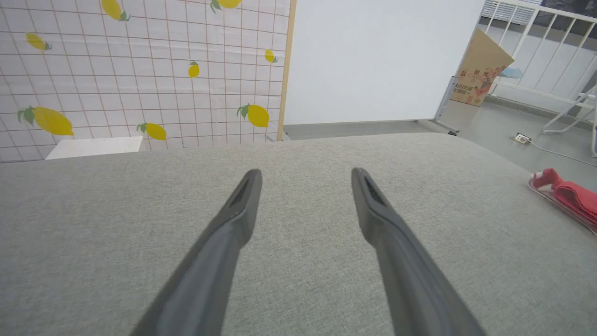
What distance separates the plain white board seen at (372,60) from the camera?
1.1 m

What's the distance to the cardboard box seen at (480,65) from the camera position?
2.0 m

For this photo, is the spot at (128,234) or the white railing seen at (536,46) closer to the camera?
the spot at (128,234)

How far from the cardboard box seen at (480,65) is the white railing seen at (536,46)?
0.8 m

I want to know how far the spot at (255,60) is from the plain white board seen at (372,60).
0.7 m

Can you tell how far the spot at (347,62) is from the camera?
1.1 m

Distance from the spot at (347,62) to the spot at (128,234)?
1.1 m

